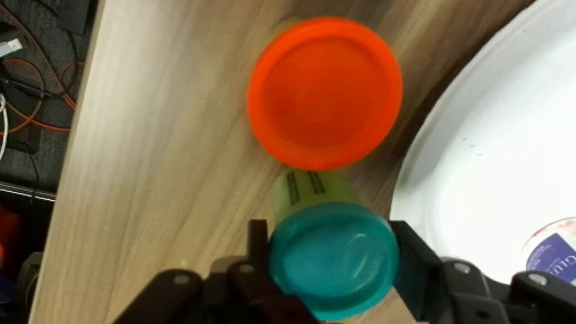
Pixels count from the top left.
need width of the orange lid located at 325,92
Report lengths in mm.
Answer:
It measures about 50 millimetres.
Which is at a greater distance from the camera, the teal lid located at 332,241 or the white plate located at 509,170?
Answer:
The white plate lies farther out.
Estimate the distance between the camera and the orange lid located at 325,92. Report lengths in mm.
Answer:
I'd say 140 millimetres.
